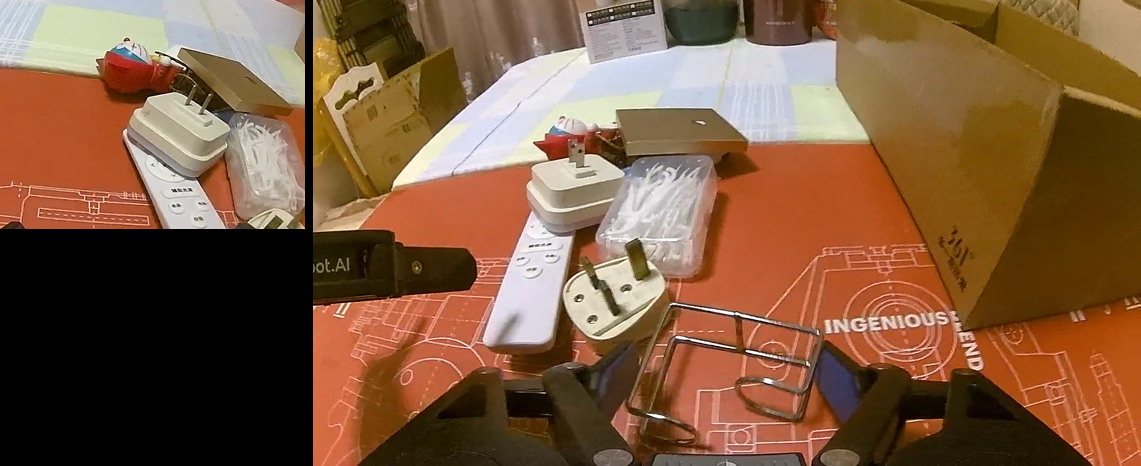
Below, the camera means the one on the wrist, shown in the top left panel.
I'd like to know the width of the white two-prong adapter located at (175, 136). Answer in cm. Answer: 6.7 cm
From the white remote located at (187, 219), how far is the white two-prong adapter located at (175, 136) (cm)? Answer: 5.7 cm
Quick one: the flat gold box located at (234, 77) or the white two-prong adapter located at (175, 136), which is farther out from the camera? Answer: The flat gold box
